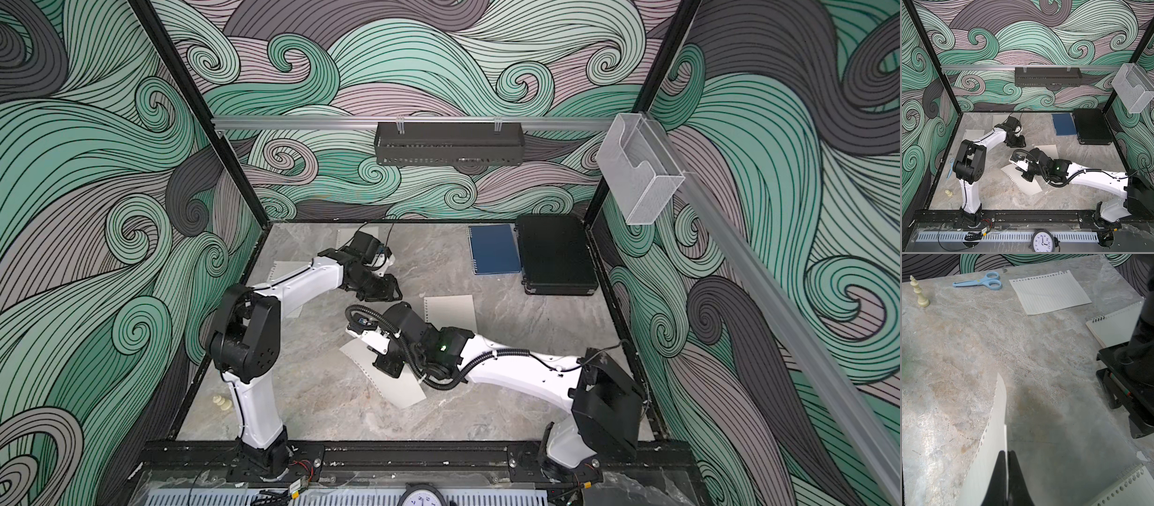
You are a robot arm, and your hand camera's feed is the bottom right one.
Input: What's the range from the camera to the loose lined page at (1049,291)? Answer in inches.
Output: 17.6 inches, roughly.
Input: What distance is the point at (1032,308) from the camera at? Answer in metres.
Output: About 0.401 metres from the camera.
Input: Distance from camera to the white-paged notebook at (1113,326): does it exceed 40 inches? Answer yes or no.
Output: No.
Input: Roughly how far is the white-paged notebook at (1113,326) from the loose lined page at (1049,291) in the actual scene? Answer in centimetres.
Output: 20.4 centimetres
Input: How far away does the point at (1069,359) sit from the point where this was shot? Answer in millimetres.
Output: It's roughly 363 millimetres from the lens.
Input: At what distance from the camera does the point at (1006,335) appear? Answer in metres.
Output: The depth is 0.345 metres.
